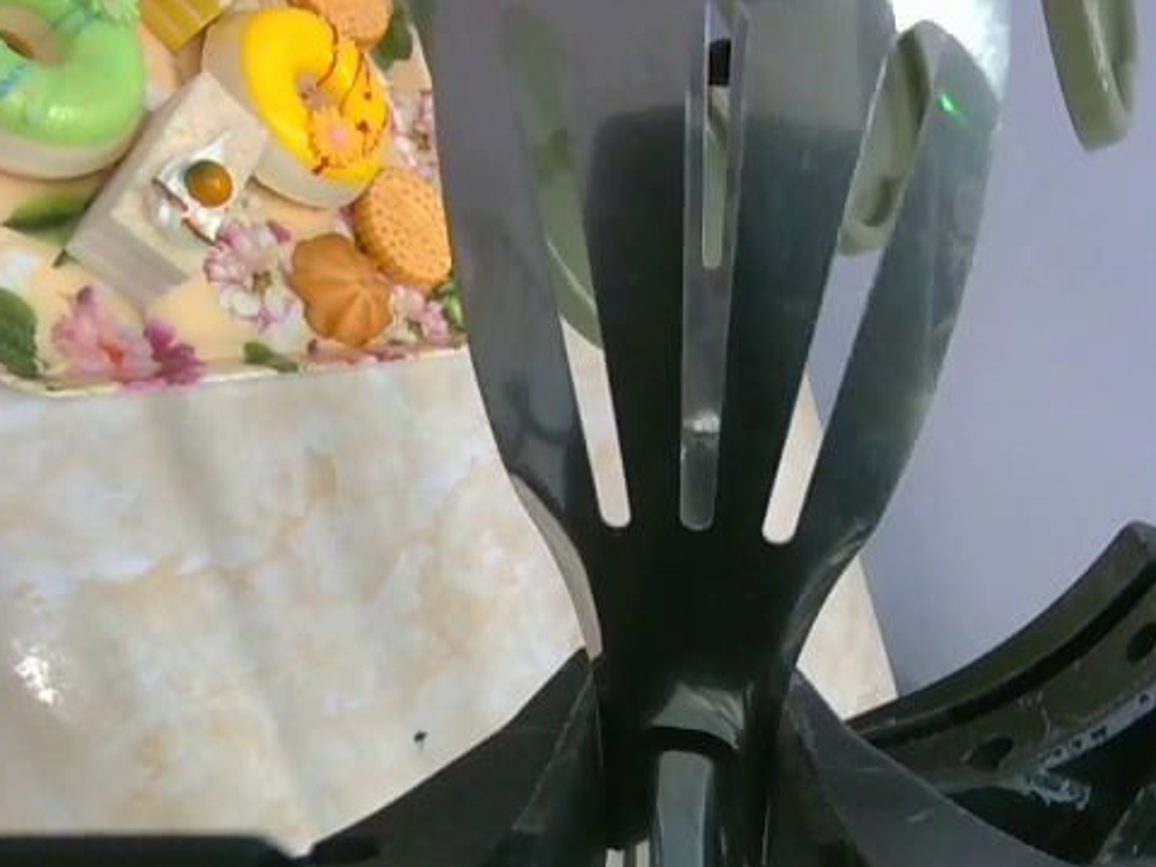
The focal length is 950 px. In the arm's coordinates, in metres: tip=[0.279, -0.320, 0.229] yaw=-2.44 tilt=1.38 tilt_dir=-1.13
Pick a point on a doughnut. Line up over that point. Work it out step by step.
Doughnut: pixel (307, 83)
Going straight down, the gripper lands at: (91, 787)
Error right in the picture ≈ -0.001 m
Error up in the picture ≈ 0.240 m
Picture right, in the arm's axes = (cos(yaw), sin(yaw)) = (cos(-2.44), sin(-2.44)) = (-0.764, -0.645)
Picture up, in the arm's axes = (-sin(yaw), cos(yaw)) = (0.645, -0.764)
Move = error right × picture right + error up × picture up = -0.001 × (-0.764, -0.645) + 0.240 × (0.645, -0.764) = (0.156, -0.183) m
New position = tip + move = (0.279, -0.320) + (0.156, -0.183) = (0.435, -0.503) m
Distance to move = √(0.156² + (-0.183)²) = 0.240 m
Lined up before the move (within 0.02 m)? 0.240 ≥ 0.02, so no
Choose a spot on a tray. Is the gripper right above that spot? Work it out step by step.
Tray: pixel (39, 324)
Going straight down, the gripper lands at: (91, 787)
Error right in the picture ≈ -0.048 m
Error up in the picture ≈ 0.128 m
Picture right, in the arm's axes = (cos(yaw), sin(yaw)) = (cos(-2.44), sin(-2.44)) = (-0.764, -0.645)
Picture up, in the arm's axes = (-sin(yaw), cos(yaw)) = (0.645, -0.764)
Move = error right × picture right + error up × picture up = -0.048 × (-0.764, -0.645) + 0.128 × (0.645, -0.764) = (0.119, -0.067) m
New position = tip + move = (0.279, -0.320) + (0.119, -0.067) = (0.398, -0.387) m
Distance to move = √(0.119² + (-0.067)²) = 0.137 m
Lined up (within 0.02 m)? 0.137 ≥ 0.02, so no
